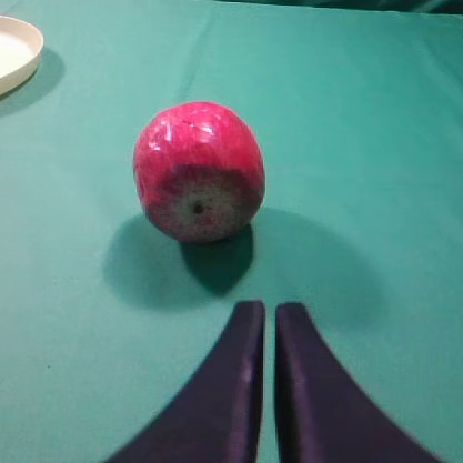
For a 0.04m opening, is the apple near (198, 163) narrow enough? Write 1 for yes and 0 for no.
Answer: 0
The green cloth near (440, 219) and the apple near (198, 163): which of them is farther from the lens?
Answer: The green cloth.
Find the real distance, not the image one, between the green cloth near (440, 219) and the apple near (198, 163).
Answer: 17.0cm.
